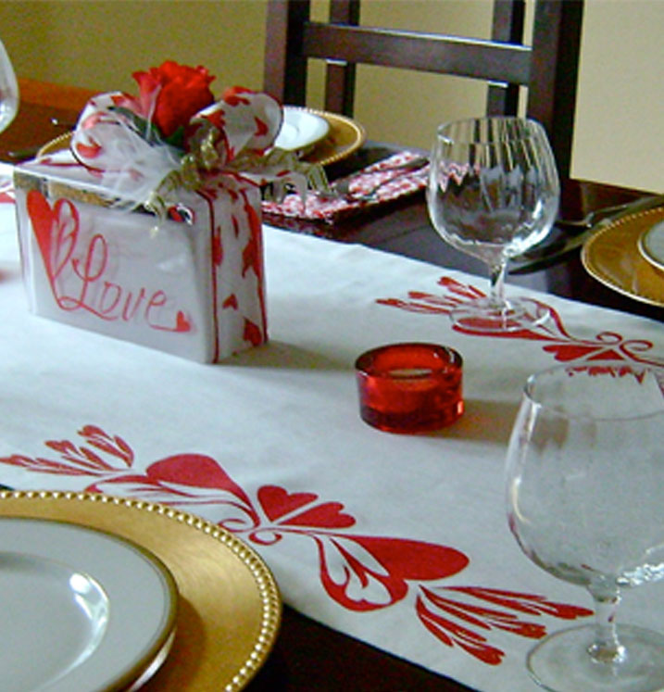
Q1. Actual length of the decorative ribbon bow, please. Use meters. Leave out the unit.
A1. 0.19

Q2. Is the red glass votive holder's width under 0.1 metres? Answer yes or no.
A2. Yes

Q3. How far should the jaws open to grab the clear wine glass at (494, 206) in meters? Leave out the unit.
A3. 0.10

